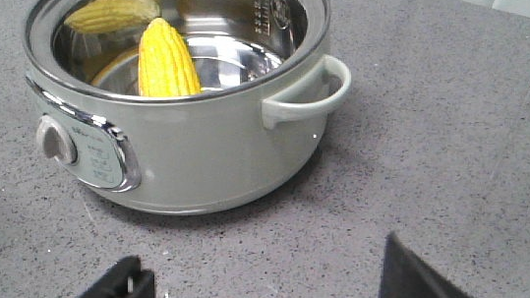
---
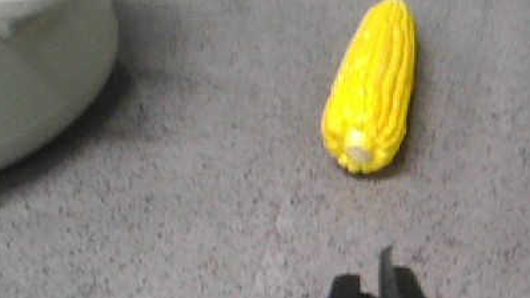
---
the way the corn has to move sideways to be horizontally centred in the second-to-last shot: right.
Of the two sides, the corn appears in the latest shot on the right.
